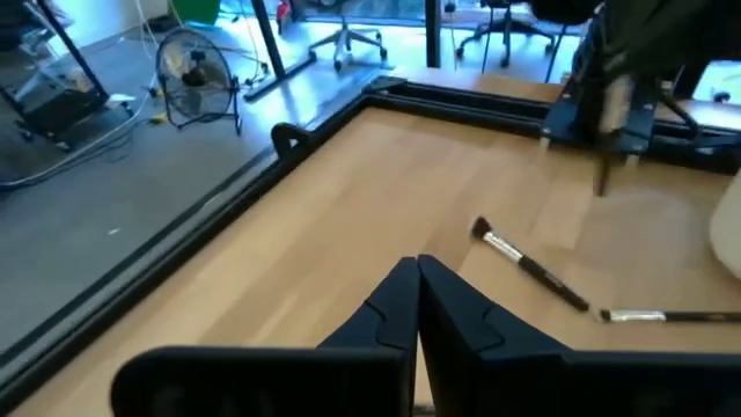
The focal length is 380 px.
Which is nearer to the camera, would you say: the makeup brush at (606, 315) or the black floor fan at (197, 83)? The makeup brush.
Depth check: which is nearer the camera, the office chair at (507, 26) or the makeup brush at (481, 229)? The makeup brush.
